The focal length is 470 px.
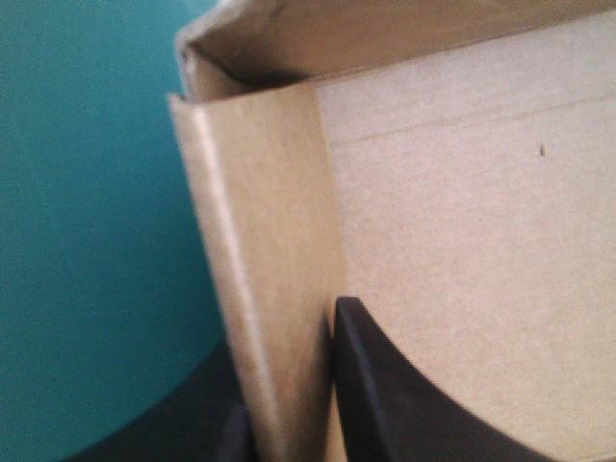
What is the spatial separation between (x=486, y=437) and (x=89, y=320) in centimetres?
16.5

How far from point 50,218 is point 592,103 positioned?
0.628 ft

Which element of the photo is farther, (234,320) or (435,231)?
(435,231)

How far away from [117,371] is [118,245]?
5.2cm

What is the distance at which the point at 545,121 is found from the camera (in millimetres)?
153

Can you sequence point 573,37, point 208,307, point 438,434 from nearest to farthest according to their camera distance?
point 438,434 < point 573,37 < point 208,307

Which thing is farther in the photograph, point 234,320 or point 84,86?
point 84,86

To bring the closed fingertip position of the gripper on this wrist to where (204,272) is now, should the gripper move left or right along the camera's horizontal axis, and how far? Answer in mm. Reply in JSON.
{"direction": "left", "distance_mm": 40}

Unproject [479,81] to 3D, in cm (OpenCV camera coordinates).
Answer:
(5.4, -3.9, 14.7)

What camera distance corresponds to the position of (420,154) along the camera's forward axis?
6.05 inches

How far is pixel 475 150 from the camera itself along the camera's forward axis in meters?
0.15

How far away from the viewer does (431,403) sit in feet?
0.24

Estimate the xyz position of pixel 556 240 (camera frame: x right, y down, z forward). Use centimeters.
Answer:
(8.6, 1.1, 16.3)

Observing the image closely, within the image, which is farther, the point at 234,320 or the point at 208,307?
the point at 208,307

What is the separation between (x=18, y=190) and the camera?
0.581ft

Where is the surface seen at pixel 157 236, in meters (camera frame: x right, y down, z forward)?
(-0.055, 0.011, 0.180)

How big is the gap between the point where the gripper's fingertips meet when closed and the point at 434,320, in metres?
0.07

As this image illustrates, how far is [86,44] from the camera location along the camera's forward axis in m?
0.17

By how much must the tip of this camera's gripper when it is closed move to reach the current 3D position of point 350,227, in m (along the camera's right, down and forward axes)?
(0.014, -0.025, 0.039)

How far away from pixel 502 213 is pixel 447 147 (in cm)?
3.0

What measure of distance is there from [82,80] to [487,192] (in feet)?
0.47

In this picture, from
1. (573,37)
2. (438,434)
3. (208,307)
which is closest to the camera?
(438,434)

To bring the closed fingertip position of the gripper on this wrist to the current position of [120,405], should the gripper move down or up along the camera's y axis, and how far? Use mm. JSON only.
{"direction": "down", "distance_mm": 49}

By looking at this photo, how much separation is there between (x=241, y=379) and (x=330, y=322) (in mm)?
49

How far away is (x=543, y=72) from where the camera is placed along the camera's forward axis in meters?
0.15

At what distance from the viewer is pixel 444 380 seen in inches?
6.93

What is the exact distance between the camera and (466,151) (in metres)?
0.15
